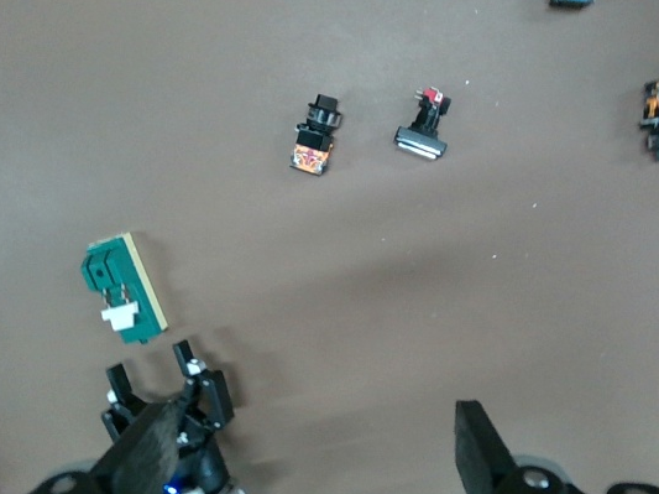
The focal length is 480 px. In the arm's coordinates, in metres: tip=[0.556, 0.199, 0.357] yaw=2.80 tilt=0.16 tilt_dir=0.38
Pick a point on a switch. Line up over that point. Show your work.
Switch: at (123, 287)
Where the gripper would land: (372, 223)
Gap right in the image ≈ -0.269 m
Gap up in the image ≈ -0.065 m
Image right, in the arm's axes = (cos(yaw), sin(yaw)) = (cos(2.80), sin(2.80)) = (-0.942, 0.335)
Image up, in the arm's axes = (-sin(yaw), cos(yaw)) = (-0.335, -0.942)
Move = gap right × image right + gap up × image up = -0.269 × (-0.942, 0.335) + (-0.065) × (-0.335, -0.942) = (0.275, -0.029) m
Target = tip + move = (0.556, 0.199) + (0.275, -0.029) = (0.831, 0.170) m
Distance to move = √(0.275² + (-0.029)²) = 0.277 m
Lined up to begin with (within 0.02 m)? 0.277 ≥ 0.02, so no
